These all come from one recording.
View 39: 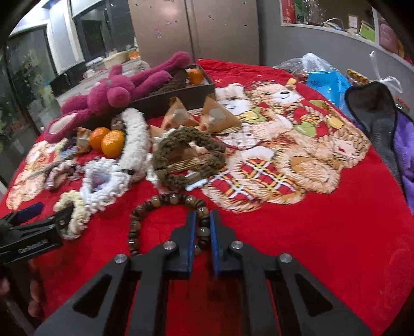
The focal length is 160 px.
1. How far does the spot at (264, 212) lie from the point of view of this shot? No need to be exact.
Approximately 123 mm
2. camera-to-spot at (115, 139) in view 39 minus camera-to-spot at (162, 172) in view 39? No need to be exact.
Approximately 58 mm
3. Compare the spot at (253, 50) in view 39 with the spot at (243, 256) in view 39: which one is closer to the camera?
The spot at (243, 256) in view 39
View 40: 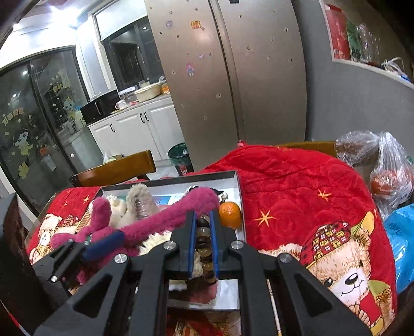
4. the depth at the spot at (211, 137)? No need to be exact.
Approximately 1115 mm
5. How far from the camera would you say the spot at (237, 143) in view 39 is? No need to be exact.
Approximately 184 mm
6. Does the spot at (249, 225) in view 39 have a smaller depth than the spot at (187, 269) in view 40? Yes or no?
No
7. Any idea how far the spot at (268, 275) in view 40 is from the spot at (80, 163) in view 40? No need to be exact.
Approximately 2324 mm
